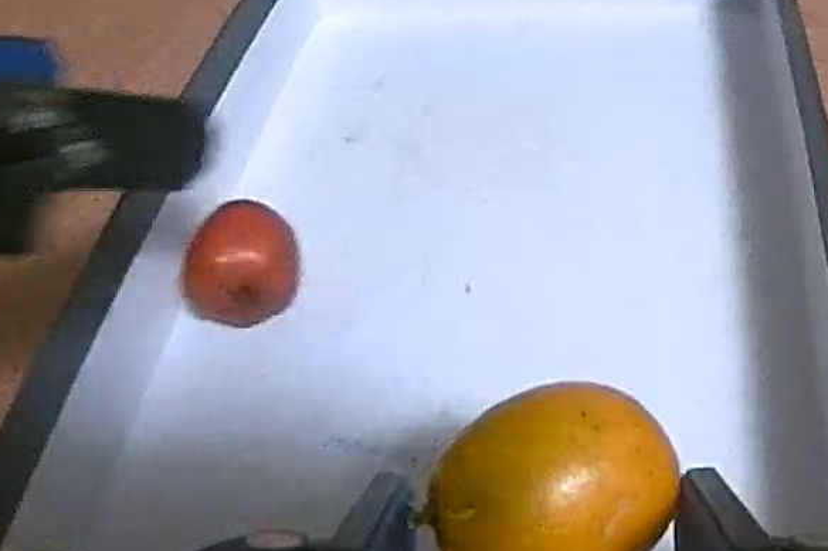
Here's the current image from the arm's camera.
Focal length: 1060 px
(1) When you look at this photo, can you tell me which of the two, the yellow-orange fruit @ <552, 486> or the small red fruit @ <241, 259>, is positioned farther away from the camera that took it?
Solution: the small red fruit
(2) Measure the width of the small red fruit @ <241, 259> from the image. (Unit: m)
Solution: 0.032 m
